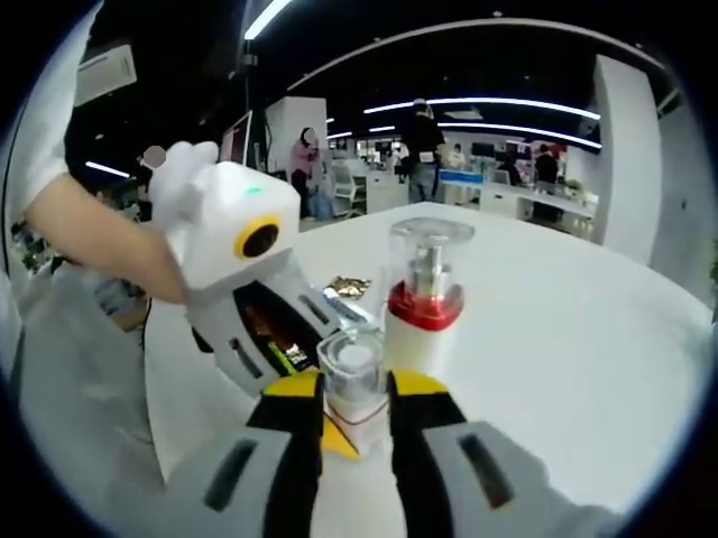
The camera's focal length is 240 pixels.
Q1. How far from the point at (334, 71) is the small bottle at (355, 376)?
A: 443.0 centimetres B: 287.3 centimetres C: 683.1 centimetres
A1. A

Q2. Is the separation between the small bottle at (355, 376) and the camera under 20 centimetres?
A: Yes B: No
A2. A

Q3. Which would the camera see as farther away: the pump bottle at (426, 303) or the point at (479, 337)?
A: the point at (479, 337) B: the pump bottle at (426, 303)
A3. A

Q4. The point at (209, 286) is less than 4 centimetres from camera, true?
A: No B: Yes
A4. A

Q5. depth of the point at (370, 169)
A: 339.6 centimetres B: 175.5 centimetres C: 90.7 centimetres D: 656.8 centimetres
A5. A

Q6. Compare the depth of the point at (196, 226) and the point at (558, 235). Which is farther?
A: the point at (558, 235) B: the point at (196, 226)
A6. A

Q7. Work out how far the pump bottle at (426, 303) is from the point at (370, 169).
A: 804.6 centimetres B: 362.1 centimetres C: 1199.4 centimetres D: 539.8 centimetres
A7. B

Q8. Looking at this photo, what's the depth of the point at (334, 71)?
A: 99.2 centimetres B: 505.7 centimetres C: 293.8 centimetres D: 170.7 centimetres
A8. C

